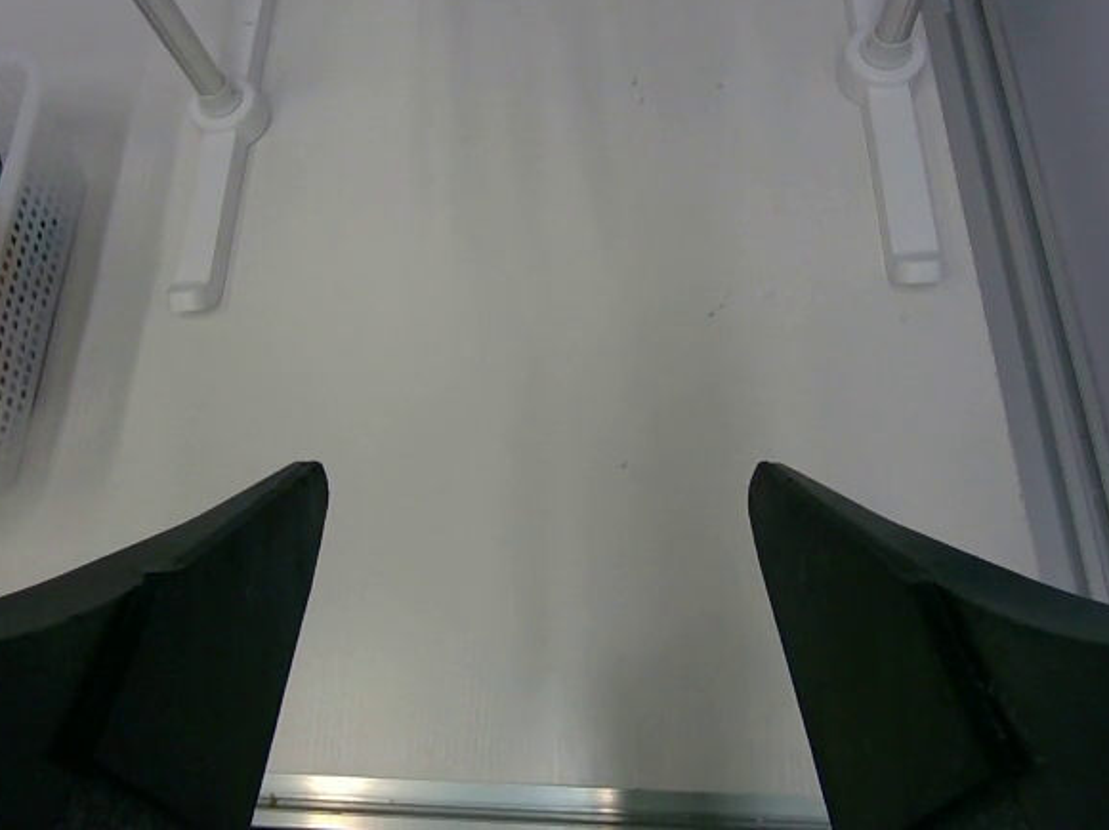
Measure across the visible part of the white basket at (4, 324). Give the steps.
Actual size ≈ 31.0 cm
Edge pixels: (4, 58), (4, 485)
Size in the image = 485 - 58 = 427 px
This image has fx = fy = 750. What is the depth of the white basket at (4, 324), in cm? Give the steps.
Distance from the camera = focal length × actual size / size in the image = 750 × 31.0 / 427 = 54.4 cm
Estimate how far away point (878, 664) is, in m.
0.093
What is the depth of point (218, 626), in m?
0.100
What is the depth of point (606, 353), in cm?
51.1
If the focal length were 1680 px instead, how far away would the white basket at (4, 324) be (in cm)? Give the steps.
Distance from the camera = focal length × actual size / size in the image = 1680 × 31.0 / 427 = 122.0 cm
